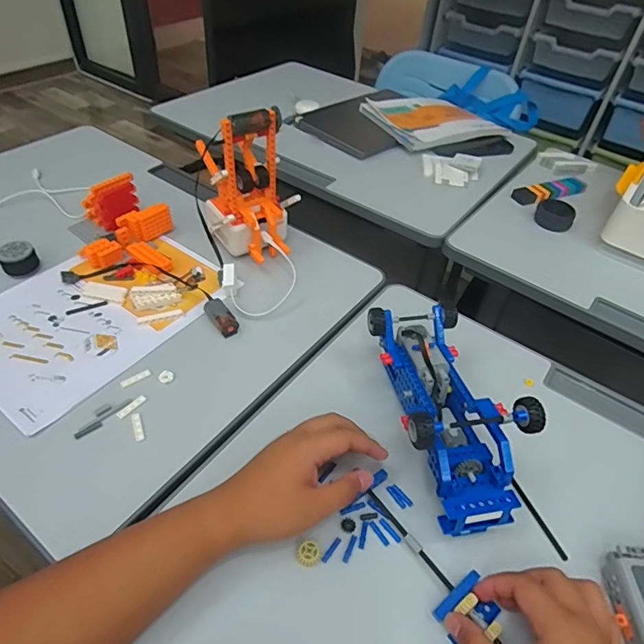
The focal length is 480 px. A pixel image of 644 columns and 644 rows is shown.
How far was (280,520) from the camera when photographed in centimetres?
36.9

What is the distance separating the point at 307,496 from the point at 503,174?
76.0 centimetres

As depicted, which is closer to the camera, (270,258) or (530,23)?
(270,258)

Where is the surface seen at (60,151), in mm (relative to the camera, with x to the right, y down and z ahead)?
(-449, -292, 818)

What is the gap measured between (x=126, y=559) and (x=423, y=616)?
0.229 m

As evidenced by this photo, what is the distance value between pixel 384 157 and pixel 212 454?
672mm

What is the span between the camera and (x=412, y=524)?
16.58 inches

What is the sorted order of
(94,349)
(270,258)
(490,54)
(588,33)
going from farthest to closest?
(490,54) → (588,33) → (270,258) → (94,349)

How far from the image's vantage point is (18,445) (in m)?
0.456

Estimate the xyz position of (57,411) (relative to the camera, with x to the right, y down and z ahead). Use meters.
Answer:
(-0.269, 0.091, 0.485)

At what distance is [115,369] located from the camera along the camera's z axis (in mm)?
526

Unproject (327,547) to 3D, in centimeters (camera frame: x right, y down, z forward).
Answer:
(0.4, 19.2, 40.7)

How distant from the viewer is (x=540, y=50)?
1778 millimetres

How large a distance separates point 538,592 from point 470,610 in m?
0.057

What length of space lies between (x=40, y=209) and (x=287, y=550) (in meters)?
0.672

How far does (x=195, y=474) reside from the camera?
0.447 metres

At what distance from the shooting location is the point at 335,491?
390mm

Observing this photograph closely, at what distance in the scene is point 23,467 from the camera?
1.458 feet

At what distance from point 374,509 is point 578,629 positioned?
17.2cm

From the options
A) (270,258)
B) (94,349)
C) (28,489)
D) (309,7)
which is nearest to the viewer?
(28,489)

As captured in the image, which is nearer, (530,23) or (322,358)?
(322,358)

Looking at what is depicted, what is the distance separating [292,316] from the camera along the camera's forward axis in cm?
59.9
